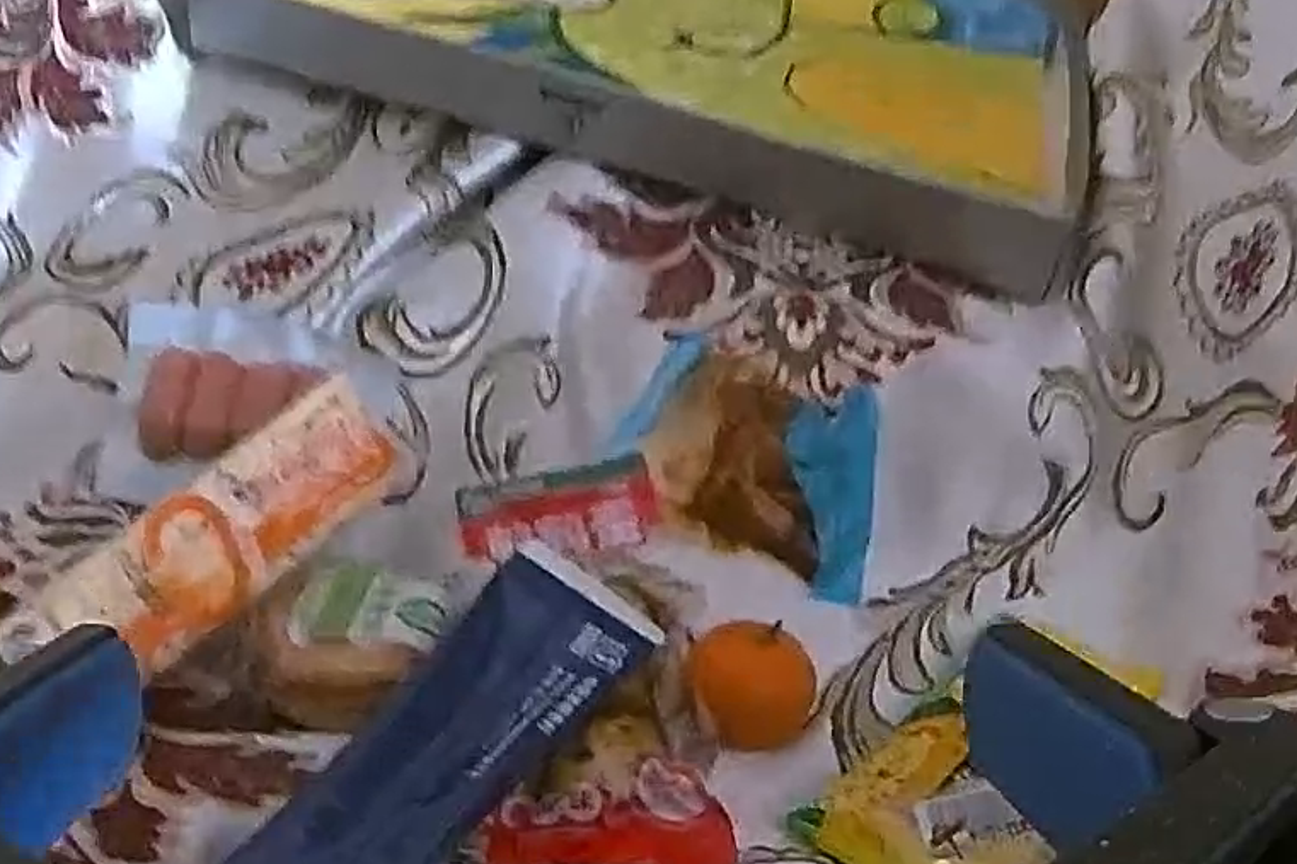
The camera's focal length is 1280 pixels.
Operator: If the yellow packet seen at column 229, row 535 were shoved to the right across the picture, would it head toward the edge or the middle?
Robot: the middle
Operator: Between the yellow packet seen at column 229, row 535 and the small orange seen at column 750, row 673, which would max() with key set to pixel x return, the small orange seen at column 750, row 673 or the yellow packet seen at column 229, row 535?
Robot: the small orange
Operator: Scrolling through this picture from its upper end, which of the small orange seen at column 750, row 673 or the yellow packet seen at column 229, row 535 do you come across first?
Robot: the yellow packet
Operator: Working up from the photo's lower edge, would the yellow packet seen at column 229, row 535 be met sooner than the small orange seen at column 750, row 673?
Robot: no
